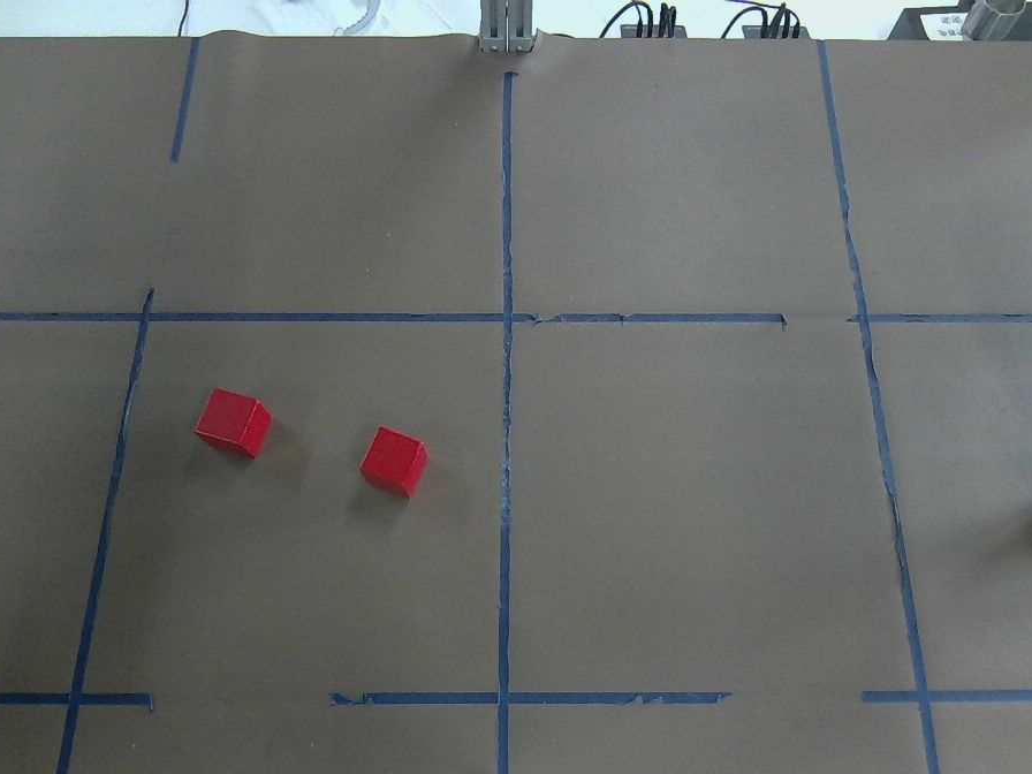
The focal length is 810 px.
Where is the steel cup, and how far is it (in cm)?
(986, 20), 107.5 cm
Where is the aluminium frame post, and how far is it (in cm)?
(505, 25), 99.2 cm
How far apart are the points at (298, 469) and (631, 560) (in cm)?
35.3
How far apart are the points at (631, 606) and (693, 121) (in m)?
0.593
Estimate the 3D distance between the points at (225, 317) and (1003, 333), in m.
0.865
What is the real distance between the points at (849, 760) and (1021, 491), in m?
0.332
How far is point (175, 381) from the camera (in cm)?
86.5
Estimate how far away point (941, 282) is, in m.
0.921
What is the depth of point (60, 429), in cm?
85.1
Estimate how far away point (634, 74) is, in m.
1.024
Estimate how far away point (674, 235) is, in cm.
93.8
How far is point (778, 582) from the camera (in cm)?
79.7
